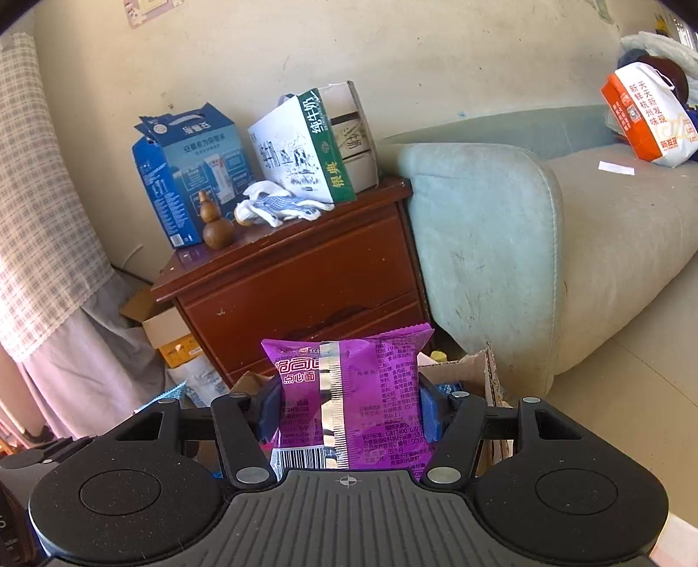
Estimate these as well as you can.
depth of the purple snack packet at (349, 393):
0.119 m
the spot at pixel (126, 226) depth from viewpoint:
0.779 m
distance from camera to the sofa at (502, 244):
0.370 m
camera depth of the spot at pixel (387, 152):
0.577 m
depth of the spot at pixel (505, 180):
0.323 m
deeper of the spot at pixel (380, 179) and the spot at pixel (190, 360):
the spot at pixel (190, 360)
foreground pick, the spot at pixel (252, 384) vs the spot at pixel (503, 345):
the spot at pixel (252, 384)
spatial distance the purple snack packet at (349, 393) to the sofa at (502, 244):
0.327 m
